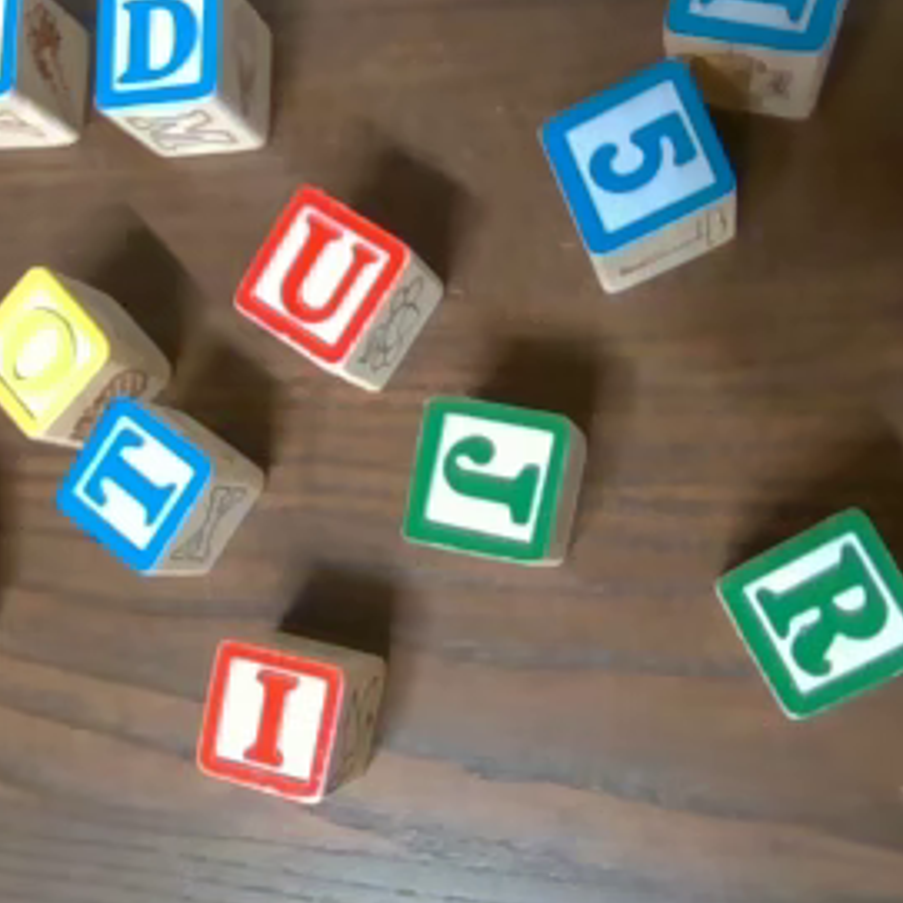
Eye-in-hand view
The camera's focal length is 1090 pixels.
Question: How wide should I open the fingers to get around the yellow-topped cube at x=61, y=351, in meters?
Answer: Roughly 0.036 meters.

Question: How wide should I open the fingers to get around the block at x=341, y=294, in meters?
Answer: Roughly 0.039 meters.

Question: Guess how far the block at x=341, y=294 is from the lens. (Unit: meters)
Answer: Roughly 0.226 meters.

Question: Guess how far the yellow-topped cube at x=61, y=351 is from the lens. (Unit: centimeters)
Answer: Roughly 24.7 centimeters.

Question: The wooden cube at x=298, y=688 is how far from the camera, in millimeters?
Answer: Roughly 229 millimeters.

